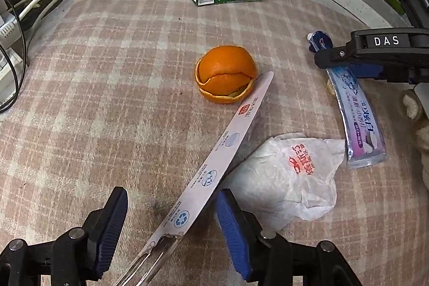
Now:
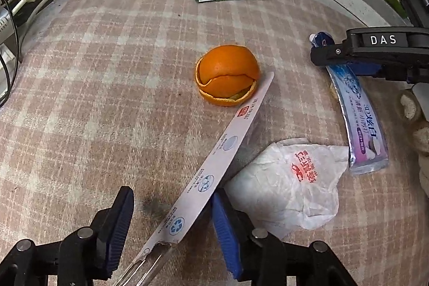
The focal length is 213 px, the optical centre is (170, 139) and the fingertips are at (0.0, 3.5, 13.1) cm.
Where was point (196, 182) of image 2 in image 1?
[200, 177]
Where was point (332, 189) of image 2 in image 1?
[329, 181]
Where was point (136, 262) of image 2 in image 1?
[142, 255]
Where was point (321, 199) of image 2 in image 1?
[318, 190]
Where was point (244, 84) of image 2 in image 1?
[242, 82]
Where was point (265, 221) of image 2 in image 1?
[264, 212]
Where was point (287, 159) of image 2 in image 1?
[284, 152]
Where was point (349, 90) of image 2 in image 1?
[346, 86]
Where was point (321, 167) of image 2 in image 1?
[318, 159]
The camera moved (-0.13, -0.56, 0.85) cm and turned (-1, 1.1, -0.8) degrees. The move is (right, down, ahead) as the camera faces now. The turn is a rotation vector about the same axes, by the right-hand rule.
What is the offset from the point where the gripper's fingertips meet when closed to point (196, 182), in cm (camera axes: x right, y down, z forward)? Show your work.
In image 1: (200, 177)
Lens distortion: small
With the camera's turn undone = (200, 177) rotated by (1, -1.1, 0.8) degrees = (195, 173)
Disparity in y = 173 - 182 = -9 px, too small to triangulate
Depth by eye ≈ 13.1 cm
Right of the camera = (x - centre x) * depth / focal length = (196 - 170) * 13.1 / 213 = 1.6 cm
Down from the camera = (y - centre y) * depth / focal length = (182 - 139) * 13.1 / 213 = 2.6 cm
From the fingertips = (right, down, depth) - fingertips = (1.6, 2.6, 13.1) - (0.0, 3.5, 13.1) = (1.6, -0.9, 0.0) cm
Between the fingers? yes
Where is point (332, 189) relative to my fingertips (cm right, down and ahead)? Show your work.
In image 1: (329, 181)
Lens distortion: too large to triangulate
Depth by eye ≈ 11.7 cm
Right of the camera ≈ 11.6 cm
Down from the camera ≈ 3.6 cm
From the fingertips = (right, down, depth) - fingertips = (11.6, 3.6, 11.7) - (0.0, 3.5, 13.1) = (11.6, 0.1, -1.4) cm
Between the fingers? no
